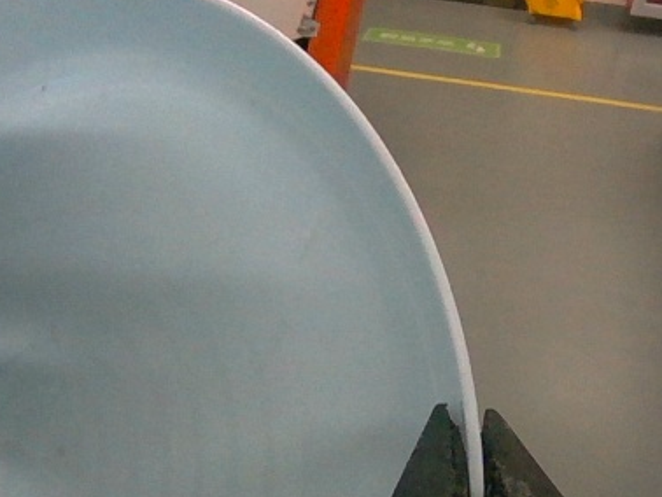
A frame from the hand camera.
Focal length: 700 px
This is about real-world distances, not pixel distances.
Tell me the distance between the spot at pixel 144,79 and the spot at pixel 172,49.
0.9cm.
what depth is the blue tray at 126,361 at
13.6cm.
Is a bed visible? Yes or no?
No.
